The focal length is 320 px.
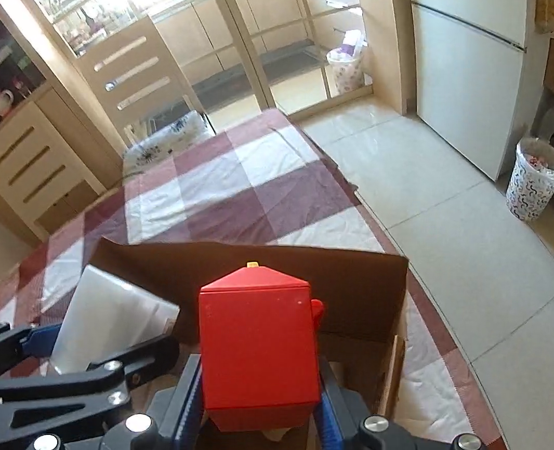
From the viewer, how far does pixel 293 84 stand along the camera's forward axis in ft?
6.509

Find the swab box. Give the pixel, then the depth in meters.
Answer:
(112,314), 0.141 meters

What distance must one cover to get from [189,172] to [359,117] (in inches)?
55.53

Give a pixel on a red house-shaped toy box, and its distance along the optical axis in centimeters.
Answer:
(258,350), 9.7 centimeters

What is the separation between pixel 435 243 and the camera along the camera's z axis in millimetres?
1124

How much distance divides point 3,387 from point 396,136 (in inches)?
66.68

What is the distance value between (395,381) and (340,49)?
78.03 inches

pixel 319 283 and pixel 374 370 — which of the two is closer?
pixel 319 283

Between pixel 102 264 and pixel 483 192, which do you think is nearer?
pixel 102 264

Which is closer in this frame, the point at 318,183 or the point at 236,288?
the point at 236,288

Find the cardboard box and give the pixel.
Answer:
(263, 262)

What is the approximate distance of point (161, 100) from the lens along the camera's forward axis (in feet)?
3.984

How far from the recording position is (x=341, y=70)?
1.684m

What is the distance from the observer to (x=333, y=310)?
9.23 inches

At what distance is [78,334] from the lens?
5.57 inches

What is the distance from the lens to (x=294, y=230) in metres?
0.391

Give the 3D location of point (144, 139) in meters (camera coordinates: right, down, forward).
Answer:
(-0.593, -0.413, 1.342)

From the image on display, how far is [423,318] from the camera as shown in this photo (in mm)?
287

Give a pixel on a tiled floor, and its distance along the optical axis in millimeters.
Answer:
[497, 256], 1017 millimeters

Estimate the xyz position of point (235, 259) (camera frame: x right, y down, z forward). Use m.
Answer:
(-0.027, 0.022, 0.203)

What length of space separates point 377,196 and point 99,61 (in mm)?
1287
